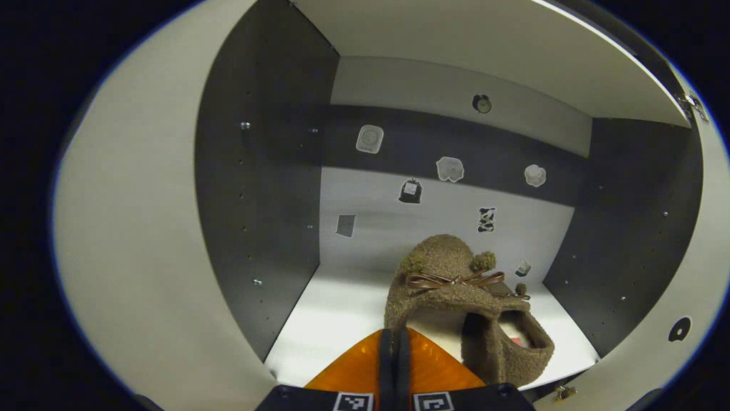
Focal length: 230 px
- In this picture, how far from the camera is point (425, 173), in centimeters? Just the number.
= 36.3
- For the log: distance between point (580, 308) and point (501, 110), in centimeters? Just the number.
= 45.0
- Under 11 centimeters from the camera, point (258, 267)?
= No
